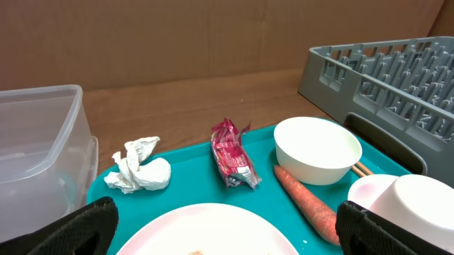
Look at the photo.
Q: If this photo were mirrored left to right, would the bowl located at (319, 149) end up on the right half?
A: no
Q: Drag the bowl located at (319, 149) horizontally toward the nearest side edge of the frame. Which of its sides is at the front, right or left?
A: right
